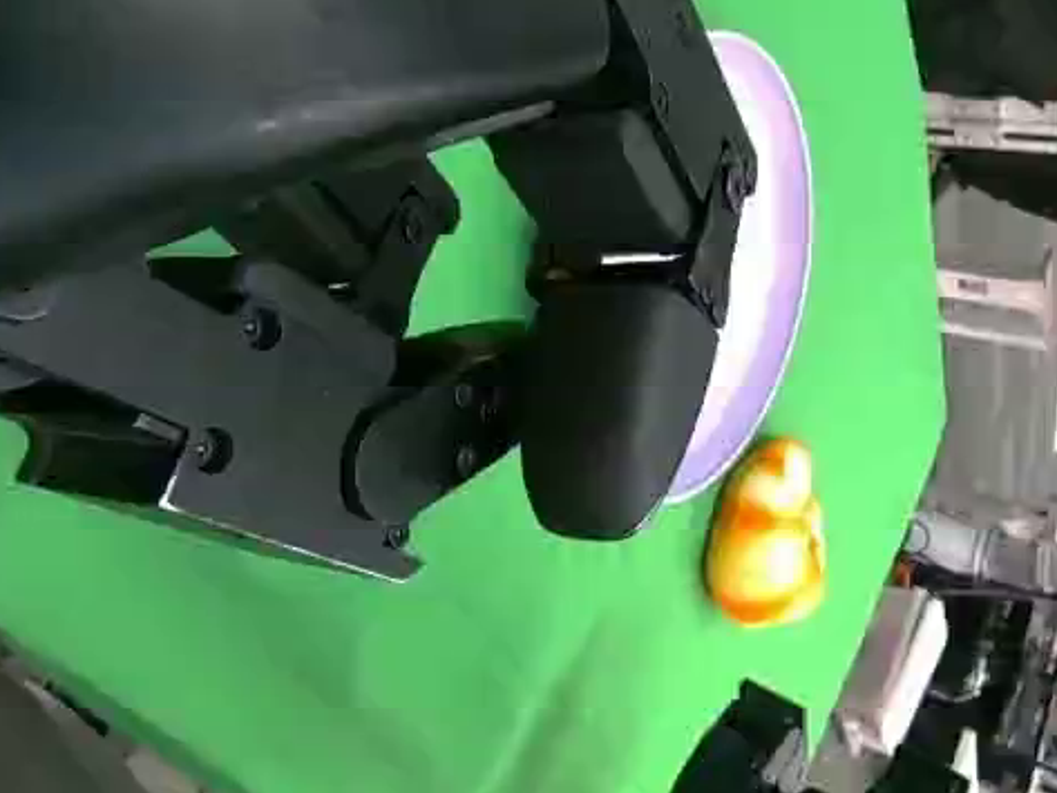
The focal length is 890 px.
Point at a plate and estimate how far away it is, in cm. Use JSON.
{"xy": [781, 260], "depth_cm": 44.4}
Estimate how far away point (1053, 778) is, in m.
2.928
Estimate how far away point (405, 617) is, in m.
0.283
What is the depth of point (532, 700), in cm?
35.1
